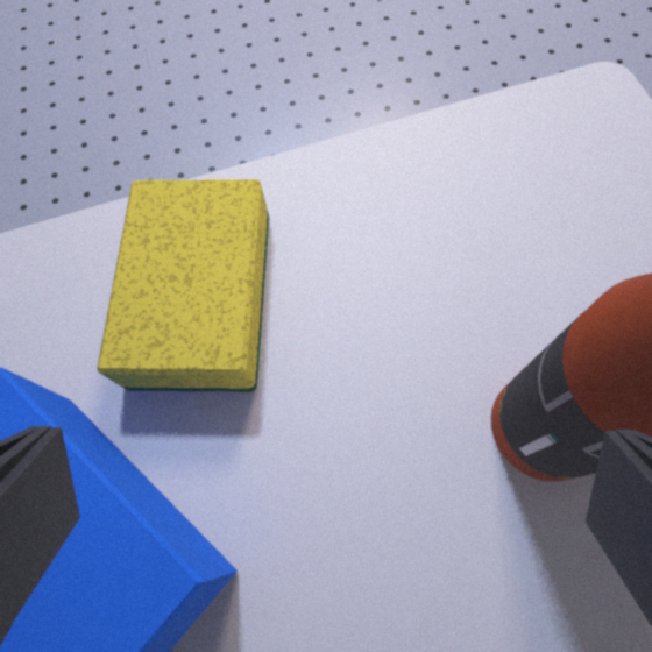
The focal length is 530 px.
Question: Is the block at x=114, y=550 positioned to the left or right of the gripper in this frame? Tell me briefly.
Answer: The block at x=114, y=550 is positioned to the gripper's left.

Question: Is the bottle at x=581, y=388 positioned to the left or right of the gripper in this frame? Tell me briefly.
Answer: The bottle at x=581, y=388 is positioned to the gripper's right.

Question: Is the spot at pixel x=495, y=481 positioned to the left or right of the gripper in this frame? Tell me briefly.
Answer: The spot at pixel x=495, y=481 is positioned to the gripper's right.

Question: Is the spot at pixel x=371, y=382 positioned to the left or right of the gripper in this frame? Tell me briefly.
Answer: The spot at pixel x=371, y=382 is positioned to the gripper's right.

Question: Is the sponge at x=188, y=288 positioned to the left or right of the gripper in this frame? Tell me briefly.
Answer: The sponge at x=188, y=288 is positioned to the gripper's left.

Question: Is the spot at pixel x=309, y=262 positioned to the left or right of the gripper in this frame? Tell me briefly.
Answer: The spot at pixel x=309, y=262 is positioned to the gripper's left.

